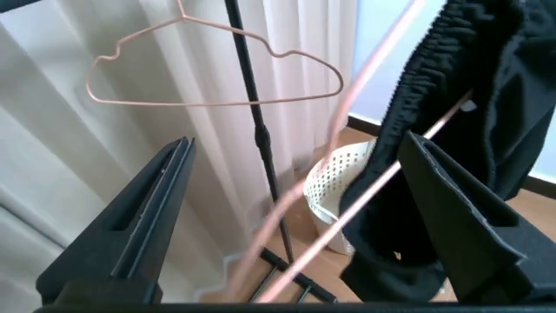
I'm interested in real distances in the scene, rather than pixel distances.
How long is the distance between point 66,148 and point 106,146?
0.070m

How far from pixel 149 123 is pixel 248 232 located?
2.438 ft

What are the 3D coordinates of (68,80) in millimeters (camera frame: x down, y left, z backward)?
(-140, 381, -516)

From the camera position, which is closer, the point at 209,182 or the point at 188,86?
the point at 188,86

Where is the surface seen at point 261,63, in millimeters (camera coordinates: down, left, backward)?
(-313, 49, -946)

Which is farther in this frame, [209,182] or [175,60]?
[209,182]

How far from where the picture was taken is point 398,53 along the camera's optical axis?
4.417 feet

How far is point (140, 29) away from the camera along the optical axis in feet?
1.920

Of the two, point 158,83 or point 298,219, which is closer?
point 158,83

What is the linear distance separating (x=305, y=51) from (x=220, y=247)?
0.889 m

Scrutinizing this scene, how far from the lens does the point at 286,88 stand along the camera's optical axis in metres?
1.116

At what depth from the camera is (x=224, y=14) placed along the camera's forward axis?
0.740 m

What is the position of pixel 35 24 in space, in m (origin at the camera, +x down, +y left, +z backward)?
(-0.211, 0.385, -0.449)

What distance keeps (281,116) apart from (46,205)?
0.816m

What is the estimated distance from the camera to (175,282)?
1.026 metres

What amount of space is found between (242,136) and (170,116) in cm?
33.3

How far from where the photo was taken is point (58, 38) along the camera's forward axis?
1.584 feet

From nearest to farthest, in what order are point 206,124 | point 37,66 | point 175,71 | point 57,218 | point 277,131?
point 37,66 < point 57,218 < point 175,71 < point 206,124 < point 277,131

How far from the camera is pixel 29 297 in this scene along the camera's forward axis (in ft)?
2.070

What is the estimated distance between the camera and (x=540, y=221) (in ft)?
4.055

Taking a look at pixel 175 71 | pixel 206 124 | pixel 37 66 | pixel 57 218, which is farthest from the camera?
pixel 206 124

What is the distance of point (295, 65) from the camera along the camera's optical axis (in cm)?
110.5

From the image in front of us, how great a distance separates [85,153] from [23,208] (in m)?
0.143
